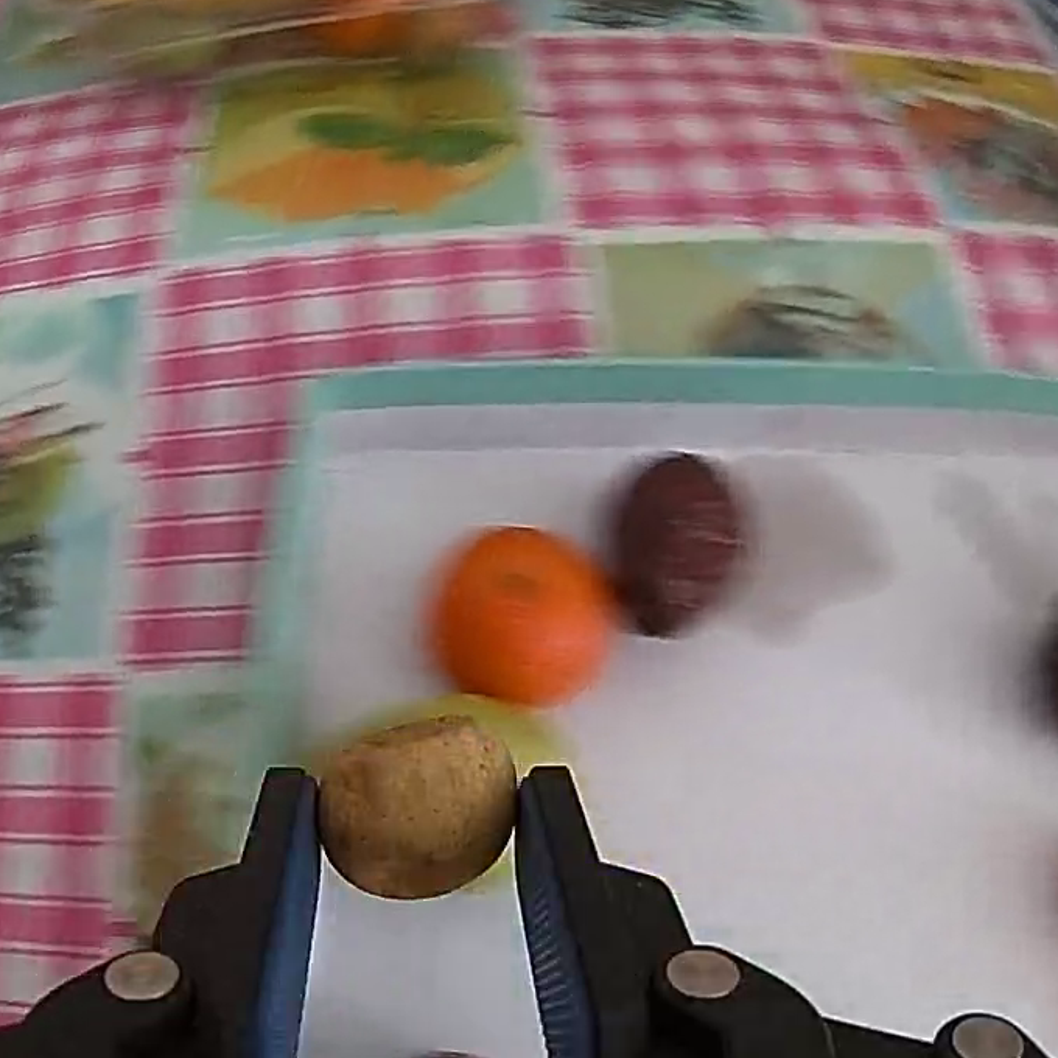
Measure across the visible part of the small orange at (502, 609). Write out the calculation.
Real size ≈ 3.6 cm
Edge pixels: (436, 592), (610, 638)
Size in the image = √((610 - 436)² + (638 - 592)²) = 180 px
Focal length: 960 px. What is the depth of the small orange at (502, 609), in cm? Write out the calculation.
Depth = focal length · real size / size in the image = 960 · 3.6 / 180 = 19.2 cm
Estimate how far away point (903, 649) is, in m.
0.20
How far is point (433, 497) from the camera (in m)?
0.23
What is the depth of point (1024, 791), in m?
0.18
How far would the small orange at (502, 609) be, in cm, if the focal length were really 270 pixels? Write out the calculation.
Depth = focal length · real size / size in the image = 270 · 3.6 / 180 = 5.4 cm
